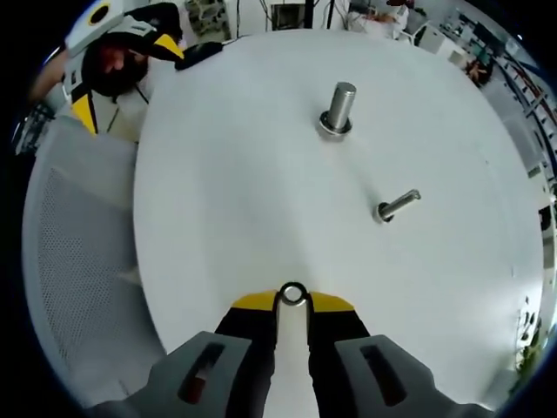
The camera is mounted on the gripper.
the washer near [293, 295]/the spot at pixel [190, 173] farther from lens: the spot at pixel [190, 173]
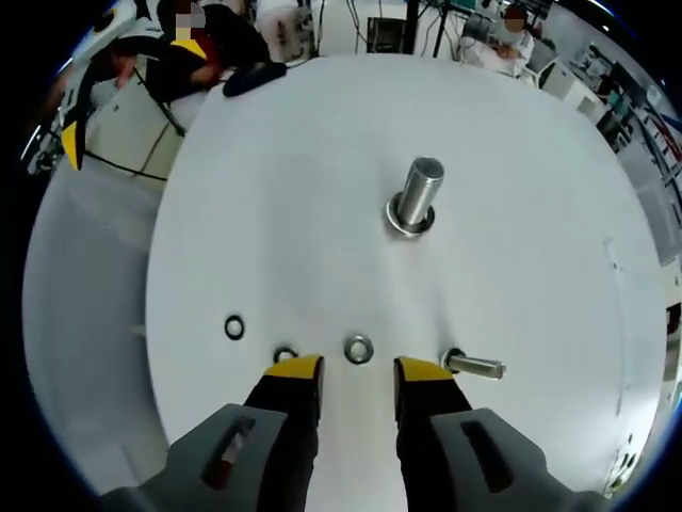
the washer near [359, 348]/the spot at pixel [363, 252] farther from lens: the spot at pixel [363, 252]
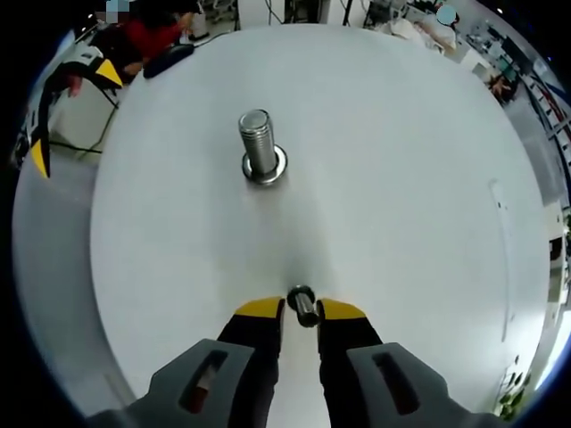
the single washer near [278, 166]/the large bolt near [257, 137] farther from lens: the single washer
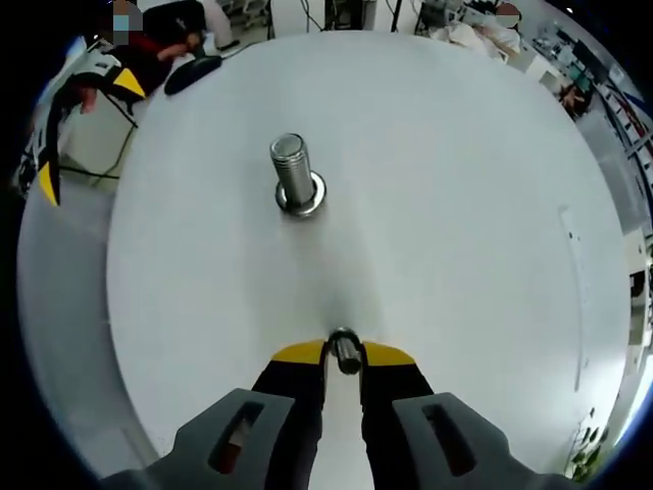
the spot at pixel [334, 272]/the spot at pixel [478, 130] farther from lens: the spot at pixel [478, 130]
